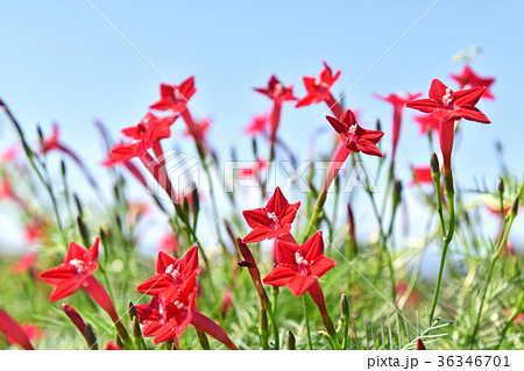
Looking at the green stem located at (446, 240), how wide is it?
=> 0.2 cm
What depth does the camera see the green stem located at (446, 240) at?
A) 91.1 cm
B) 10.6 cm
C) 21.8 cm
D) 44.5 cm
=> C
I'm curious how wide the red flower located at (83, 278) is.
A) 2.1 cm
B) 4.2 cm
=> A
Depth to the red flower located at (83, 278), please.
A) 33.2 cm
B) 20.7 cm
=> B
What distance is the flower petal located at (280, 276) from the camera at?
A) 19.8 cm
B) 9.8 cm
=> A
